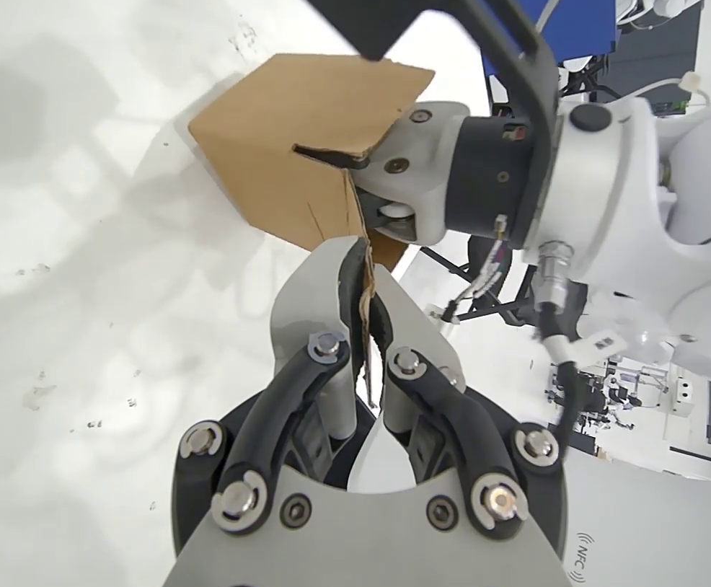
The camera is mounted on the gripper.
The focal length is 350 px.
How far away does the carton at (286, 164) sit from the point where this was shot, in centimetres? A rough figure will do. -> 16 cm
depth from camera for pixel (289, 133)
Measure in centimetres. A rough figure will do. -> 16 cm
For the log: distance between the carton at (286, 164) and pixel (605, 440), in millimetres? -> 7021 mm
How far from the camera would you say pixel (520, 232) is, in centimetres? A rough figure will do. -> 14 cm
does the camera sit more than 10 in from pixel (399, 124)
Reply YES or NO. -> NO
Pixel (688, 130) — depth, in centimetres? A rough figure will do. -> 12 cm
